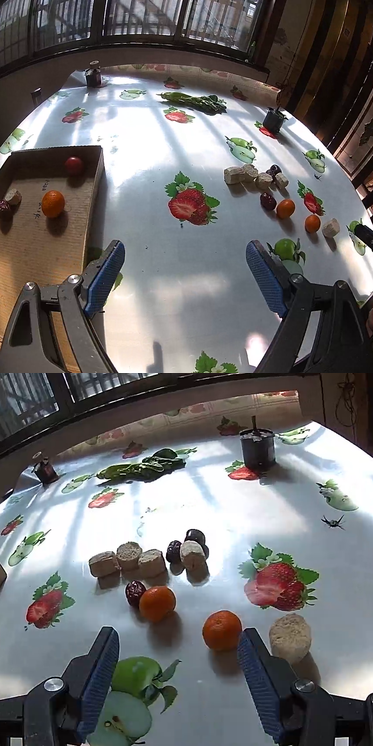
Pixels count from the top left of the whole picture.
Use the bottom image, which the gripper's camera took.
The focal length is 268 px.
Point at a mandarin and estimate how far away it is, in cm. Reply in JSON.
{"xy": [157, 604], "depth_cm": 22.8}
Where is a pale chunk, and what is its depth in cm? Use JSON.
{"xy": [290, 637], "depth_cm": 16.5}
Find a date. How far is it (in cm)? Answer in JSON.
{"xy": [134, 593], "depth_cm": 25.4}
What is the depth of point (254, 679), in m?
0.093
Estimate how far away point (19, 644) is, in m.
0.262
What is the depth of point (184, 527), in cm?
34.5
